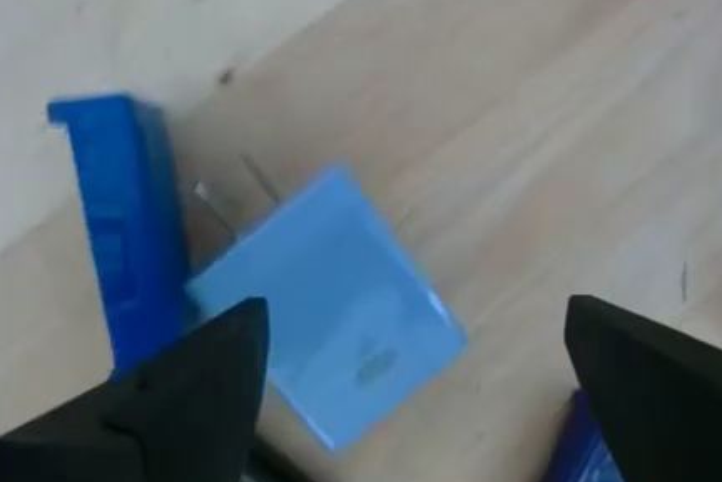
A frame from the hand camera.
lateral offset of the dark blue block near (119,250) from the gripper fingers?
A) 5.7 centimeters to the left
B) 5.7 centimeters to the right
A

